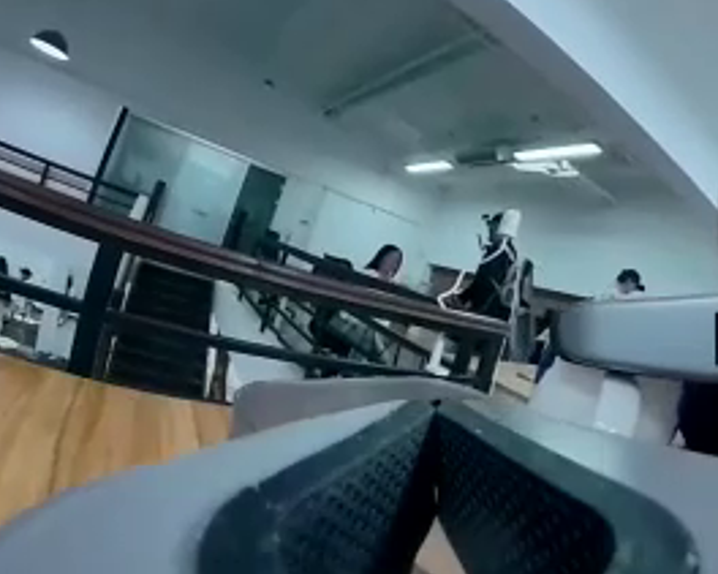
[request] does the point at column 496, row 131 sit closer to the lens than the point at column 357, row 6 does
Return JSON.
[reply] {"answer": false}
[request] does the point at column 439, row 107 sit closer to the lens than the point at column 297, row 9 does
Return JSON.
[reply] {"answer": false}
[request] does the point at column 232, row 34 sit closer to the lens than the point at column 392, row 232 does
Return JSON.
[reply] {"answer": true}
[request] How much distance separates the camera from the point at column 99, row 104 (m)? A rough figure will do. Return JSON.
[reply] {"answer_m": 5.2}
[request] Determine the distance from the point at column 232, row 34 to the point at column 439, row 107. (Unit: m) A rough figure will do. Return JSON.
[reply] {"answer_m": 2.9}
